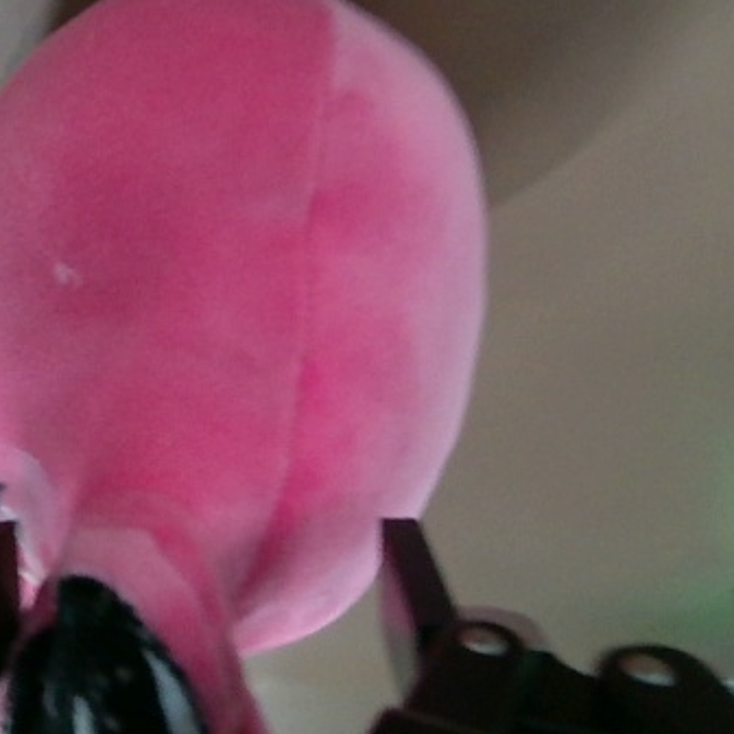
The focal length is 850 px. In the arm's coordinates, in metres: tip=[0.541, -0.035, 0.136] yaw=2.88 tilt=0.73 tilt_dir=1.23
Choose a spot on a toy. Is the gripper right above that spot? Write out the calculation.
Toy: at (210, 309)
Spot straight below the gripper: (242, 99)
Error right in the picture ≈ 0.002 m
Error up in the picture ≈ 0.041 m (measured parallel to the ground, though from here the point appears below the landing spot)
Picture right, in the arm's axes = (cos(yaw), sin(yaw)) = (cos(2.88), sin(2.88)) = (-0.966, 0.259)
Picture up, in the arm's axes = (-sin(yaw), cos(yaw)) = (-0.259, -0.966)
Move = error right × picture right + error up × picture up = 0.002 × (-0.966, 0.259) + 0.041 × (-0.259, -0.966) = (-0.013, -0.039) m
Goal = tip + move = (0.541, -0.035) + (-0.013, -0.039) = (0.528, -0.074) m
Distance to move = √((-0.013)² + (-0.039)²) = 0.041 m
Lined up (within 0.02 m)? 0.041 ≥ 0.02, so no
